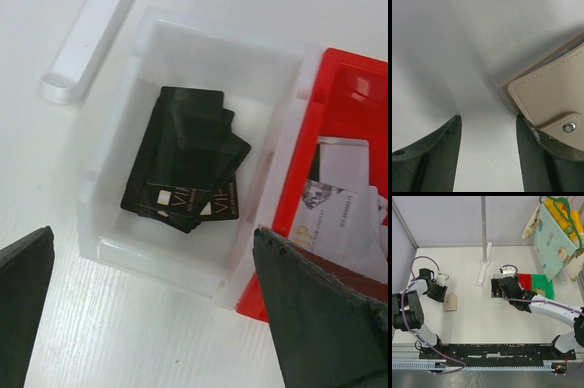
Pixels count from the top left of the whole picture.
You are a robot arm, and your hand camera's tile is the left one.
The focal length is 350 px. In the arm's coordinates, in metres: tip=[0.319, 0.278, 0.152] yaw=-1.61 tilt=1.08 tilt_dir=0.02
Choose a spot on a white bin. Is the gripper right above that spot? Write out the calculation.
White bin: pixel (89, 194)
Where the gripper would land: (173, 247)
Gap right in the picture ≈ -0.048 m
Gap up in the picture ≈ 0.031 m
Picture right, in the arm's axes = (cos(yaw), sin(yaw)) = (cos(-1.61), sin(-1.61)) = (-0.039, -0.999)
Picture up, in the arm's axes = (-sin(yaw), cos(yaw)) = (0.999, -0.039)
Move = gap right × picture right + gap up × picture up = -0.048 × (-0.039, -0.999) + 0.031 × (0.999, -0.039) = (0.033, 0.047) m
Goal = tip + move = (0.319, 0.278) + (0.033, 0.047) = (0.352, 0.325) m
Distance to move = √(0.033² + 0.047²) = 0.057 m
Lined up (within 0.02 m)? 0.057 ≥ 0.02, so no
